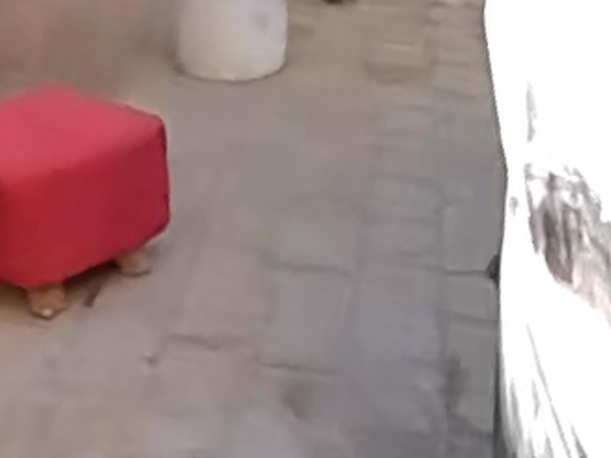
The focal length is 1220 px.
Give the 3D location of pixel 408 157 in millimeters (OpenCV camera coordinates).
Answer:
(168, -116, 1987)

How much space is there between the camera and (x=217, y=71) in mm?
2238

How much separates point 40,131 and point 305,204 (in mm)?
495

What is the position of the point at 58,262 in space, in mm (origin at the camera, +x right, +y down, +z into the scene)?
(-295, 40, 1467)

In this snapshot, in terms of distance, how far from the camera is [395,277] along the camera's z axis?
1629mm

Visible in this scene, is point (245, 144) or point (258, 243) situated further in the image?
point (245, 144)

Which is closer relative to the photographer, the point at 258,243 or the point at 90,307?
the point at 90,307

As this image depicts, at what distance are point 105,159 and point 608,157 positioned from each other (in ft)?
2.481

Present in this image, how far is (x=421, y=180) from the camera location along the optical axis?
1858 mm

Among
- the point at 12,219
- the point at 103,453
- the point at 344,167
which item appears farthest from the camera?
the point at 344,167

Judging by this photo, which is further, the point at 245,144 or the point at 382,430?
the point at 245,144

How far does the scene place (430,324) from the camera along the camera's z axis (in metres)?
1.526

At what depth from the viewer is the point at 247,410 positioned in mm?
1364

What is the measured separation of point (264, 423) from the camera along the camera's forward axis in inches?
53.20

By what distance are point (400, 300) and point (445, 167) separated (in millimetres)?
387

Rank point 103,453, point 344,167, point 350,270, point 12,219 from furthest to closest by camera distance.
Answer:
point 344,167 → point 350,270 → point 12,219 → point 103,453

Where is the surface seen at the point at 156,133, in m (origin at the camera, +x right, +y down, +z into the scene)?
(-0.180, -0.115, 1.464)

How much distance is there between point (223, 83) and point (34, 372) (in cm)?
94.0

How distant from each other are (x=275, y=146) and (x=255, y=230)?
284 millimetres

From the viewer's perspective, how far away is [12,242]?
4.795ft

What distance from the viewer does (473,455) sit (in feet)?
4.287

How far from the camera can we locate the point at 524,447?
68.9 centimetres

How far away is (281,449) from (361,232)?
45.7 centimetres
